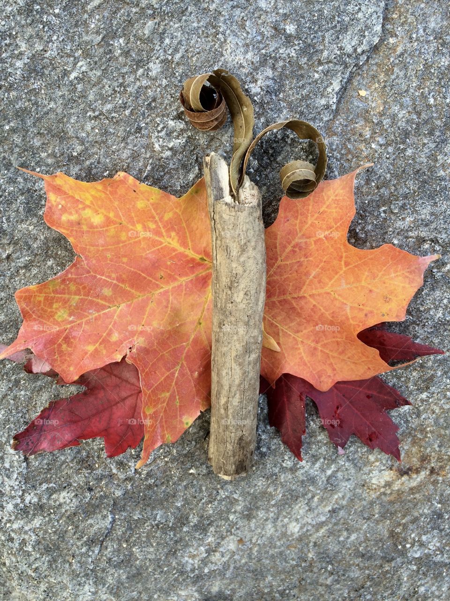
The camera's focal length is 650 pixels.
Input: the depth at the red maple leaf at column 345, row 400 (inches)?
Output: approximately 13in
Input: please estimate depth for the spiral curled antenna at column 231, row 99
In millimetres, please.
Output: approximately 291mm
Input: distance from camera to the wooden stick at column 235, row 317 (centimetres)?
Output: approximately 28cm
